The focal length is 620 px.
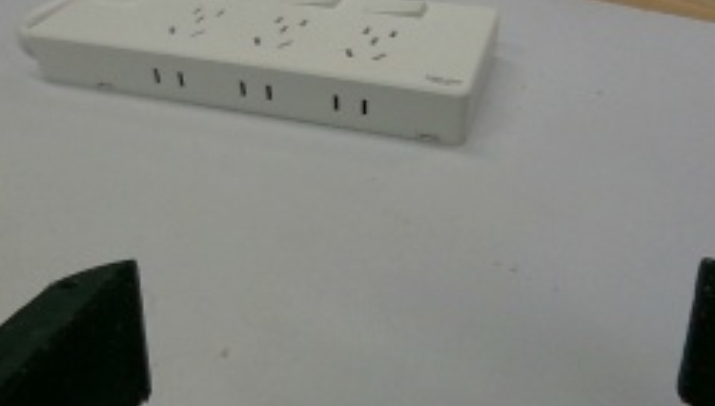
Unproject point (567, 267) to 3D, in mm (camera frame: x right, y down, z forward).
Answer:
(70, 21, 205)

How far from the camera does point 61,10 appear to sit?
0.319m

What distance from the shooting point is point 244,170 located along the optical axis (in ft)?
0.825

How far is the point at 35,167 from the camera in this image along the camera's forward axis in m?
0.257

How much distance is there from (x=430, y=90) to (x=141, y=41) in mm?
137

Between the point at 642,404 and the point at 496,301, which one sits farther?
the point at 496,301

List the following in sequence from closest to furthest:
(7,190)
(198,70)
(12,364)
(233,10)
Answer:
(12,364) < (7,190) < (198,70) < (233,10)

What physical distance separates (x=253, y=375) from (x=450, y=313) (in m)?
0.062

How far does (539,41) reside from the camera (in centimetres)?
33.4

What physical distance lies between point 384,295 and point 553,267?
0.057 m

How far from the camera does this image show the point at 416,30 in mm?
290

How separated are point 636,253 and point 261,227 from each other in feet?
0.427

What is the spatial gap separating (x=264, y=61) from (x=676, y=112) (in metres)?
0.183

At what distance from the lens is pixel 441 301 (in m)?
0.195

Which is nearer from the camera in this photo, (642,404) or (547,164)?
(642,404)

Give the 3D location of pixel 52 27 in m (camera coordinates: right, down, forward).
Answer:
(-0.146, -0.084, 0.304)

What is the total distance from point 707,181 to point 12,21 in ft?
1.232

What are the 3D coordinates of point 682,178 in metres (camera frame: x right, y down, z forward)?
(0.126, -0.009, 0.241)

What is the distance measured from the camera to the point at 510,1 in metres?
0.376

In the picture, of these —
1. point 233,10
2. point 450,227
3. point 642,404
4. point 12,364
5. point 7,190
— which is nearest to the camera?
point 12,364

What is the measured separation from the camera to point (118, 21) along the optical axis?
30.7 centimetres

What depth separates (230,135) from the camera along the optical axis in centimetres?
27.1

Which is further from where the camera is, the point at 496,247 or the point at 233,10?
the point at 233,10
